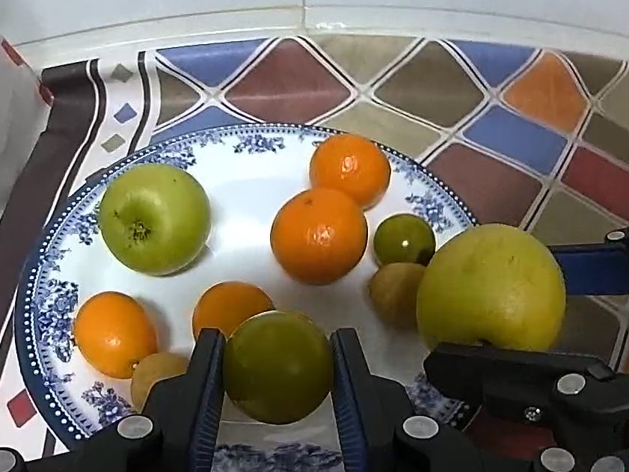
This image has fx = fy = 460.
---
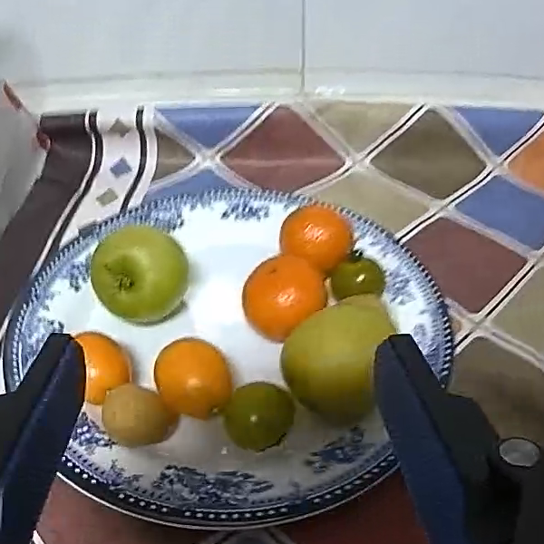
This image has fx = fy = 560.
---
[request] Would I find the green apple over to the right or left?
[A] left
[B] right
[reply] A
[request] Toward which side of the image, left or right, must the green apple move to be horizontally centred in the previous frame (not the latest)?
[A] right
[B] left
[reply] A
